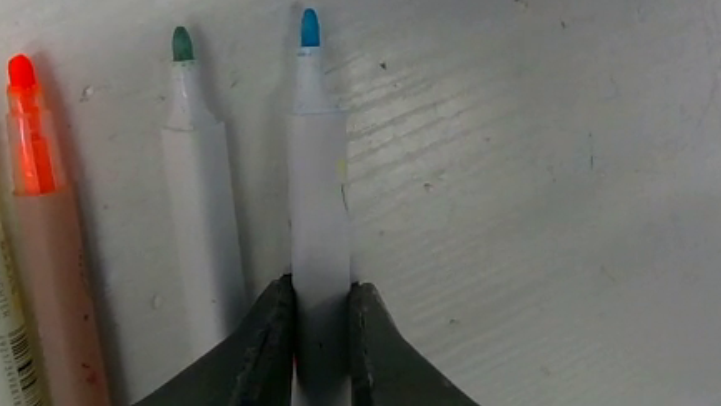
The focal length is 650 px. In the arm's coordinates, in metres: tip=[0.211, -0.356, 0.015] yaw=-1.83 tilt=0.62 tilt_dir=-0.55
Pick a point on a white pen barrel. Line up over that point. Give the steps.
White pen barrel: pixel (320, 185)
Spot straight below the gripper: (332, 295)
Error right in the image ≈ -0.005 m
Error up in the image ≈ 0.031 m
Image right, in the arm's axes = (cos(yaw), sin(yaw)) = (cos(-1.83), sin(-1.83)) = (-0.256, -0.967)
Image up, in the arm's axes = (-sin(yaw), cos(yaw)) = (0.967, -0.256)
Move = error right × image right + error up × image up = -0.005 × (-0.256, -0.967) + 0.031 × (0.967, -0.256) = (0.031, -0.003) m
Goal = tip + move = (0.211, -0.356) + (0.031, -0.003) = (0.242, -0.359) m
Length of the move = √(0.031² + (-0.003)²) = 0.031 m
Lined up to begin with (within 0.02 m)? 0.031 ≥ 0.02, so no
